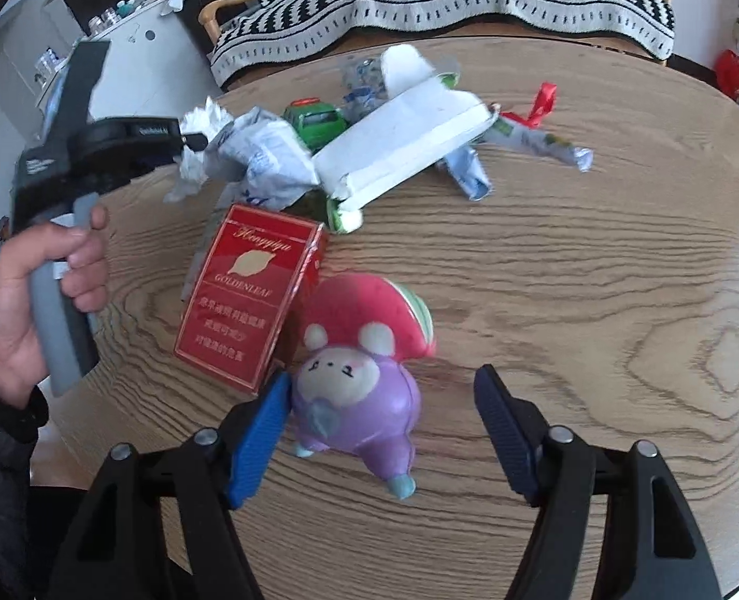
- Which has the larger depth value, the red cap at (352, 308) or the tissue at (209, 118)?
- The tissue, I'd say.
- What distance is the spot at (477, 51) from the camera at?
- It's 25.3 centimeters away.
- Is the red cigarette box at (248, 291) nearer the camera than the green toy car at (315, 118) is?
- Yep
- Range to the white carton at (403, 141)?
- About 14.2 centimeters from the camera.
